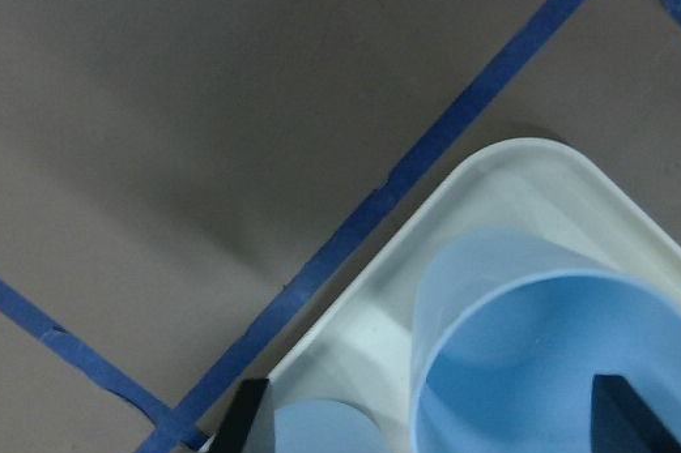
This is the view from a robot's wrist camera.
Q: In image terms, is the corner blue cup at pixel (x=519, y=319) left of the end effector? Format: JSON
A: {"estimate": false}
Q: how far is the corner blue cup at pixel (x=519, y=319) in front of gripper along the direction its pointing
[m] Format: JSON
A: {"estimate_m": 0.060}
